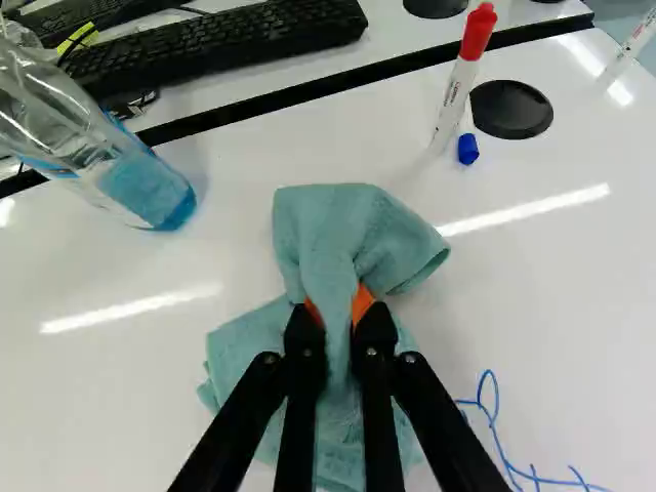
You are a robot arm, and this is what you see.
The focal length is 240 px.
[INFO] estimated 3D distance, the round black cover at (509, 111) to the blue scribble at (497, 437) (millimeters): 306
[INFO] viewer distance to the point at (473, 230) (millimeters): 222
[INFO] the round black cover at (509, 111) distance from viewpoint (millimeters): 260
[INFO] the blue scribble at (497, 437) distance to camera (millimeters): 167
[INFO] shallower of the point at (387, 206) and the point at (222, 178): point at (387, 206)
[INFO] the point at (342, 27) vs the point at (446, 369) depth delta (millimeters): 119
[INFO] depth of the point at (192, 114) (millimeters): 311
